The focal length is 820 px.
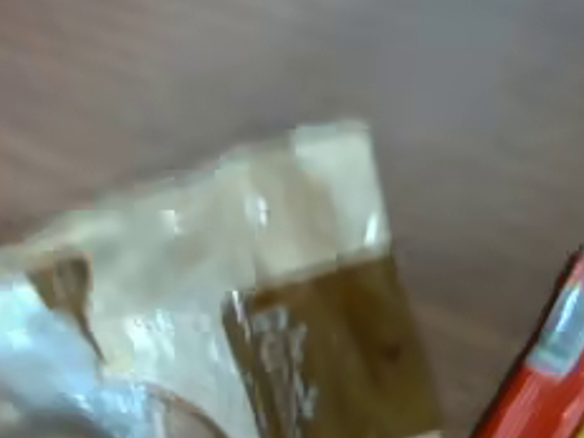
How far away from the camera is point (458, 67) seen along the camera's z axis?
0.899ft

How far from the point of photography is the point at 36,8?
278 millimetres

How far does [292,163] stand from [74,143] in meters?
0.07

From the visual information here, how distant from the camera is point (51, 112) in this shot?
282 mm

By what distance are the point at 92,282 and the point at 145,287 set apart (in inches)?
0.74

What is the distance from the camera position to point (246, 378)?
266mm

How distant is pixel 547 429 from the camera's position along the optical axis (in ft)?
0.91

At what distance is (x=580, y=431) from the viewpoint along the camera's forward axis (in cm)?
27.9

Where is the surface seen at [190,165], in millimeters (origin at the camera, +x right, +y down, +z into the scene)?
(-34, -18, 283)

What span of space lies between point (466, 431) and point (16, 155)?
0.606 ft

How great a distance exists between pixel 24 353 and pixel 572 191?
0.19 meters

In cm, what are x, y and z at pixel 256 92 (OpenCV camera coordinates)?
(-1.1, -4.2, 27.8)

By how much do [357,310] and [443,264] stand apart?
34 mm

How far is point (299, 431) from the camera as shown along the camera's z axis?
269 millimetres

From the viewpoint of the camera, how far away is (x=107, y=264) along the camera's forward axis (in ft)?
0.90

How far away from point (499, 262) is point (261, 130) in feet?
0.31

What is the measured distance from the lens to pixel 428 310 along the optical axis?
28.5 cm

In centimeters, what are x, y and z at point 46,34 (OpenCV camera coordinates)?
(-8.1, -6.1, 27.9)
